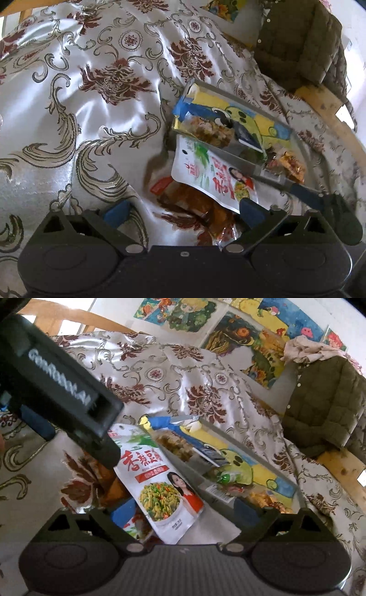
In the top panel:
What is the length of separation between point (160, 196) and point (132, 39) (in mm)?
416

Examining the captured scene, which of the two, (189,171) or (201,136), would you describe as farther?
(201,136)

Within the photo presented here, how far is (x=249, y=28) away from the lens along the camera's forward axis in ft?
2.73

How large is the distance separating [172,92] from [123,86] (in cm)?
12.5

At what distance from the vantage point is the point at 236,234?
0.19m

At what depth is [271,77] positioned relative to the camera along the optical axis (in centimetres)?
70.6

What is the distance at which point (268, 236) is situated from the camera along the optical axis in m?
0.07

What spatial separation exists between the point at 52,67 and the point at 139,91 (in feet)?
0.53

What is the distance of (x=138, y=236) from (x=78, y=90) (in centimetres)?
23.0

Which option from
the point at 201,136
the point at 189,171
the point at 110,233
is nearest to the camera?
the point at 110,233

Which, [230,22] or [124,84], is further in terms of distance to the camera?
[230,22]

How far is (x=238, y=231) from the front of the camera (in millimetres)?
192

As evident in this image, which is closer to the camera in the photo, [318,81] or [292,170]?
[292,170]

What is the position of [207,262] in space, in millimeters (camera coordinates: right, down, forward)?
(8, 37, 52)

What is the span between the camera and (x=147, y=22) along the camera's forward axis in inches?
15.42

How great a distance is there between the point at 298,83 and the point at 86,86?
83.6 centimetres

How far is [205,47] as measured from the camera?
0.49m

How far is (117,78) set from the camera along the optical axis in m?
0.31

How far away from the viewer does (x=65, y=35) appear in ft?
0.71

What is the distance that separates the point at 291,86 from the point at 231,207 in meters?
0.77

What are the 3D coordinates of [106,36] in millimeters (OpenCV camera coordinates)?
(-209, -321, 331)

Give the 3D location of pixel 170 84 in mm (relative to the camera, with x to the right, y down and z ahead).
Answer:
(-36, -181, 391)

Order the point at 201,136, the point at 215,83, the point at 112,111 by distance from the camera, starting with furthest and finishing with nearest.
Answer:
1. the point at 215,83
2. the point at 201,136
3. the point at 112,111
